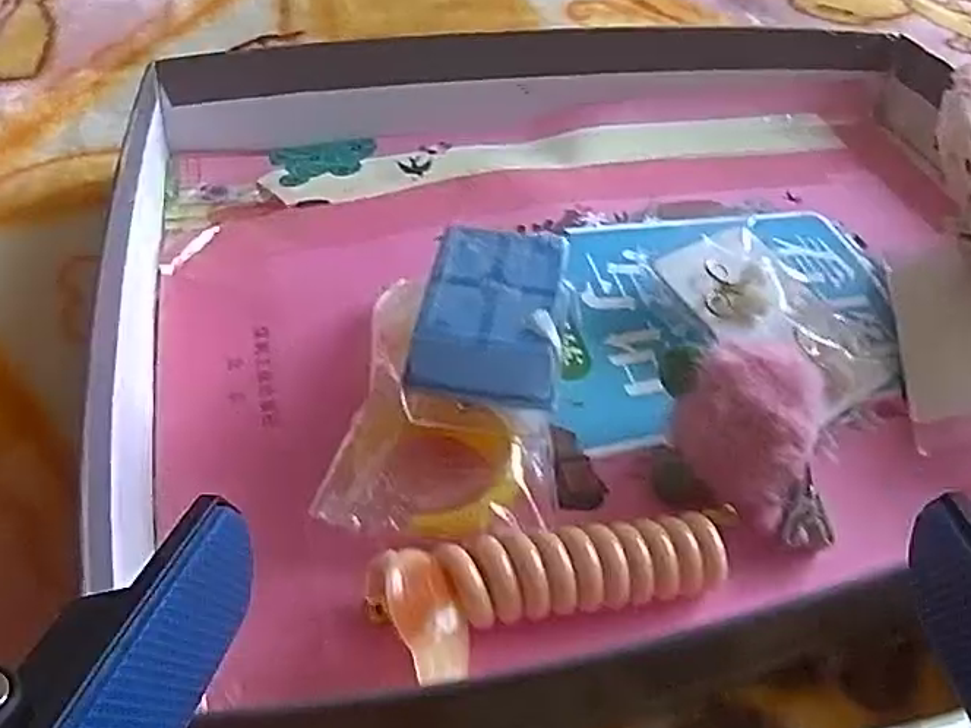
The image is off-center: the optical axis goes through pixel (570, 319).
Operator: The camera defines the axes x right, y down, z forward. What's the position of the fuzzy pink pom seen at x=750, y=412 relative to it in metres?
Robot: (0.037, 0.030, 0.184)
